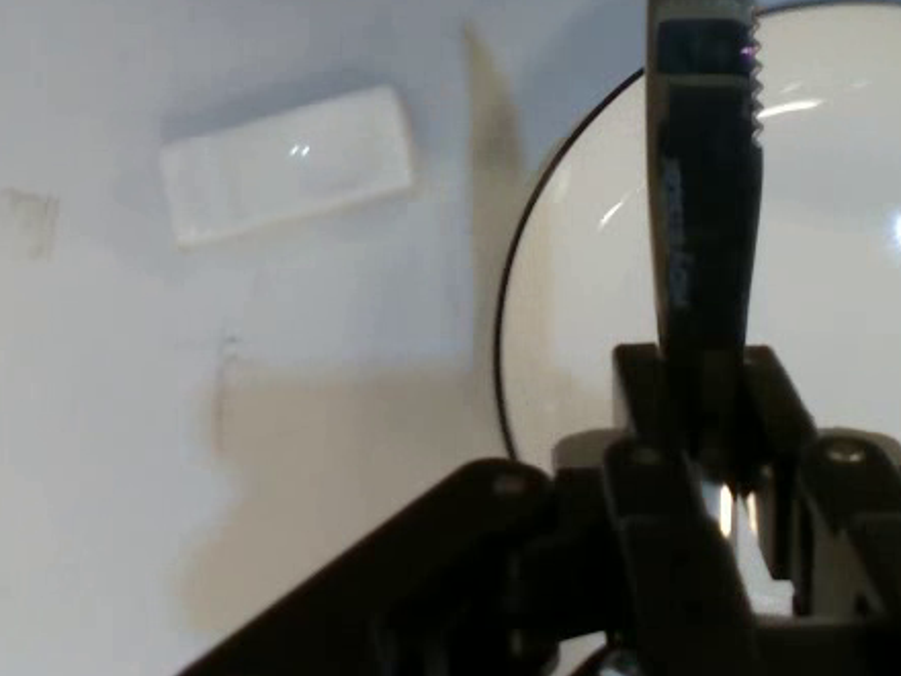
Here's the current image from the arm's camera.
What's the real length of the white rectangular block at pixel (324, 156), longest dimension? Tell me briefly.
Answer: Probably 7.3 cm.
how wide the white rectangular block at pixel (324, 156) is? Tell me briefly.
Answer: 2.9 cm wide.
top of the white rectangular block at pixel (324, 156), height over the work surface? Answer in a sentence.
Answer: Its top is 1.7 cm up.
